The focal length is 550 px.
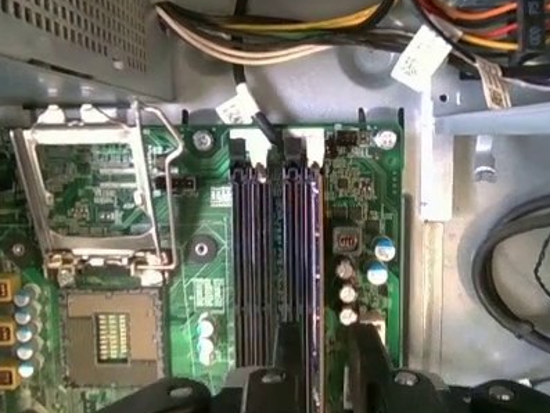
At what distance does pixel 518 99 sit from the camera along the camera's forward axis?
0.210 m

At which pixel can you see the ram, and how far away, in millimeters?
(320,268), 212 millimeters

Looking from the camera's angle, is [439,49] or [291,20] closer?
[439,49]

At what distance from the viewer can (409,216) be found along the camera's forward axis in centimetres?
22.7

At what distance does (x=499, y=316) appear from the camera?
22.7 centimetres

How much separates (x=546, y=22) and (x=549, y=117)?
8.7cm

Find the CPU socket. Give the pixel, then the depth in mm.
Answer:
(94,205), 221 mm

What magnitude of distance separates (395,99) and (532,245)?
8.7 cm

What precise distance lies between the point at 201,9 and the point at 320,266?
11.3 centimetres

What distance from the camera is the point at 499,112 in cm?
14.5

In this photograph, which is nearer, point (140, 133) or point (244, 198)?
point (140, 133)

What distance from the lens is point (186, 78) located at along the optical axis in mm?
223

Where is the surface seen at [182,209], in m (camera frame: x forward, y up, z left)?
(0.220, -0.001, 0.037)

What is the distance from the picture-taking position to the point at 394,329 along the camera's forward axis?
223 millimetres

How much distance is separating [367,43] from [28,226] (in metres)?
0.153

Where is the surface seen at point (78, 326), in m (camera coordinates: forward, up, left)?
(0.225, -0.049, 0.080)

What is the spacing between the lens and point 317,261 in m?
0.212

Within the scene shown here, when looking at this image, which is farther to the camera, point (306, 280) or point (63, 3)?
point (306, 280)

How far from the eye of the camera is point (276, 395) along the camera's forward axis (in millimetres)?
104
